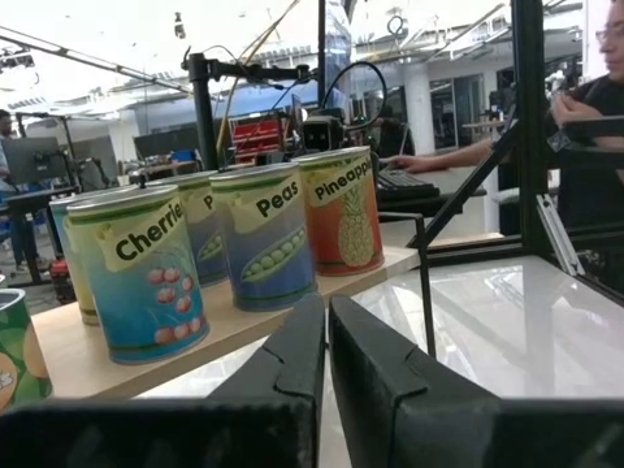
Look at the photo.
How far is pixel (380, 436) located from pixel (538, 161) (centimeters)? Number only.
76.5
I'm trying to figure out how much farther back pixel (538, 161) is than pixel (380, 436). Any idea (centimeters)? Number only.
65.5
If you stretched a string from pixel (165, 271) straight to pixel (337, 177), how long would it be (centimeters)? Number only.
15.2
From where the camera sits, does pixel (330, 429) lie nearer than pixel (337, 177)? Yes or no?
No
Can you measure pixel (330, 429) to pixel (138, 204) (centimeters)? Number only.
27.8
